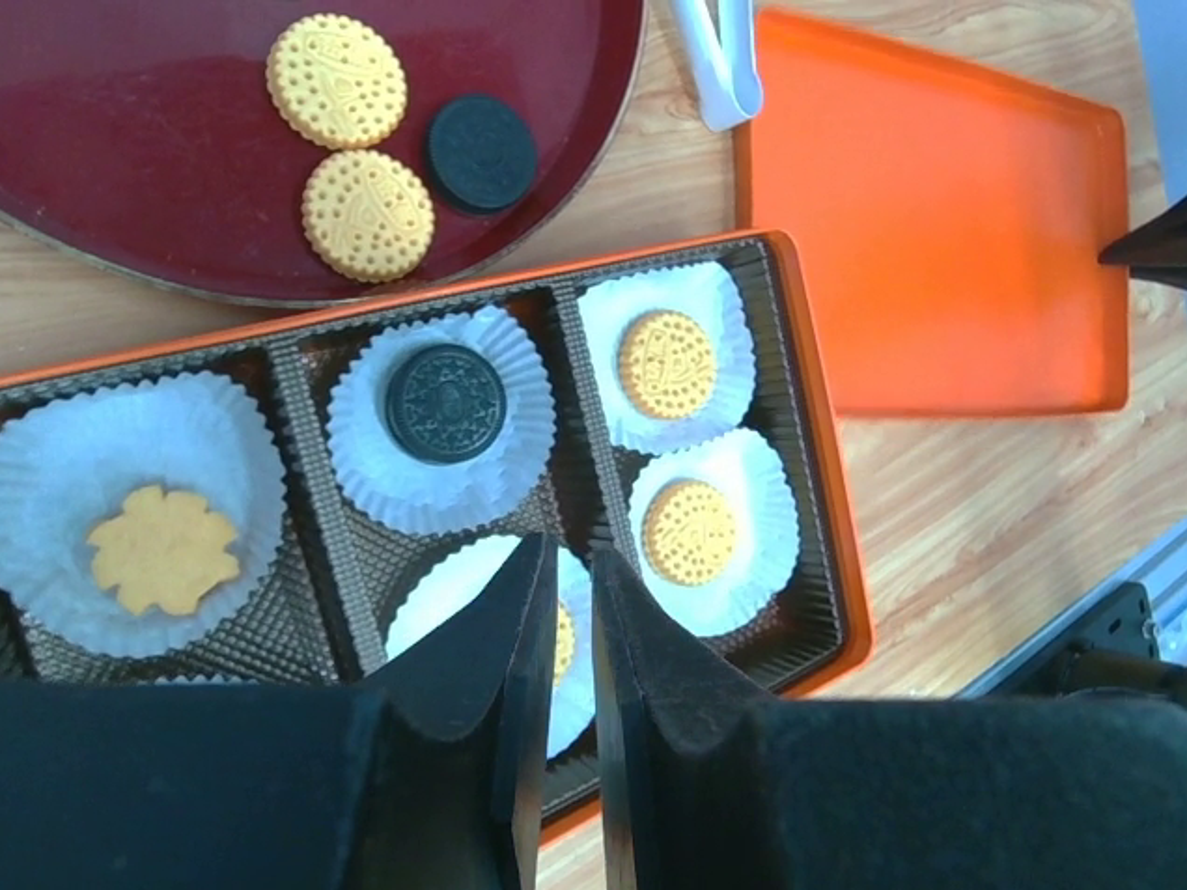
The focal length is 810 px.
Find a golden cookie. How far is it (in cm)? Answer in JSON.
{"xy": [161, 558], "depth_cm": 26.1}
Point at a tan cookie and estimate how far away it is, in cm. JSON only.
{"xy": [364, 196], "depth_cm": 29.5}
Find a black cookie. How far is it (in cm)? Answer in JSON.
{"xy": [446, 390], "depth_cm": 30.8}
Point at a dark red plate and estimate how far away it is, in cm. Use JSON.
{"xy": [84, 107], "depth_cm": 26.3}
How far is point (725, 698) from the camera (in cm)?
7.6
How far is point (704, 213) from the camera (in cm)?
38.6
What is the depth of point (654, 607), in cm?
10.7
